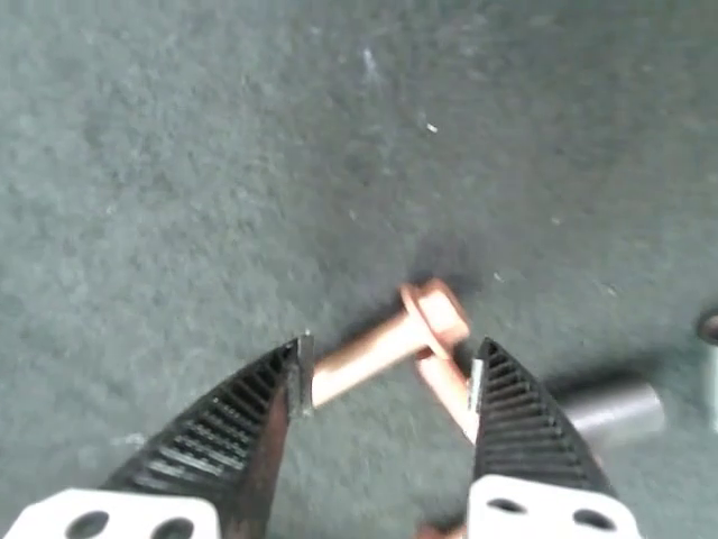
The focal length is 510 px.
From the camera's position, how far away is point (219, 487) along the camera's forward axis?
0.077m

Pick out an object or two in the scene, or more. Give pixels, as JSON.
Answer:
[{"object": "grey sleeve", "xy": [611, 411]}]

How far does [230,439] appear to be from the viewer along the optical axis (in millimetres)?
88

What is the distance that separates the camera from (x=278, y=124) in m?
0.132

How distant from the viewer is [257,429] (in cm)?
9.2

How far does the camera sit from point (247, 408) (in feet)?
0.315

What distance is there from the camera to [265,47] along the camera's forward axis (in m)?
0.126
